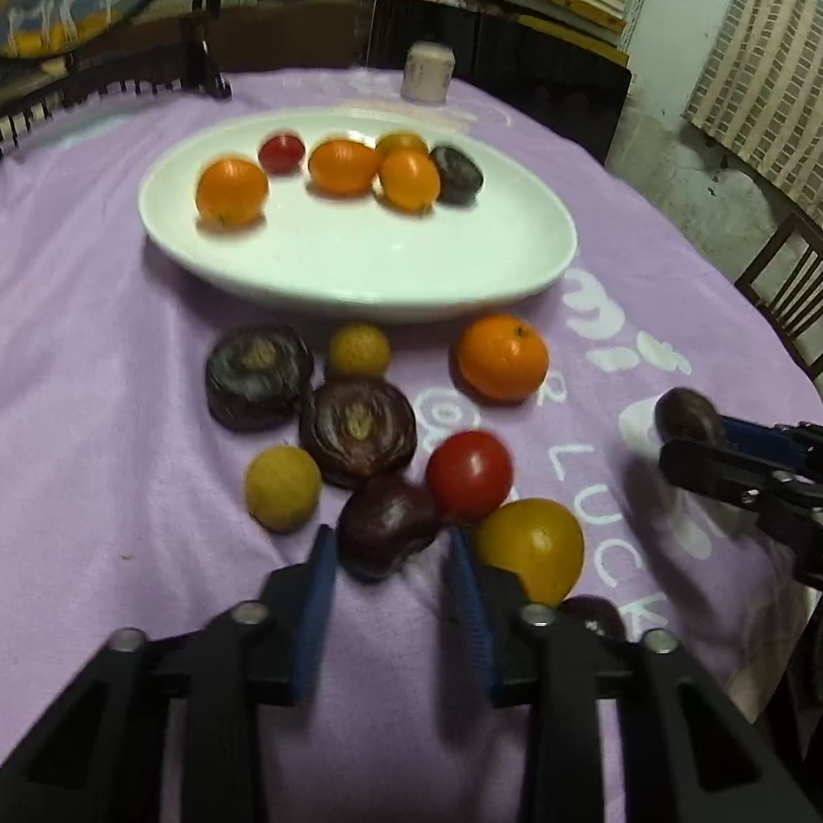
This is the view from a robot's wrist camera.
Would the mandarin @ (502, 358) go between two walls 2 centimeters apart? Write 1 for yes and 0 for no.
0
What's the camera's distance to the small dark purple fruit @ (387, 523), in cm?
11.3 centimeters.
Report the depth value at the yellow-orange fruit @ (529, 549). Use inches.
4.2 inches.
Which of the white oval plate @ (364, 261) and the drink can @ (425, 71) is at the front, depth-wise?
The white oval plate.
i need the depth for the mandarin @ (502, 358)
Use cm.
15.7 centimeters.
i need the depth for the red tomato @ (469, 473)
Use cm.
12.7 centimeters.
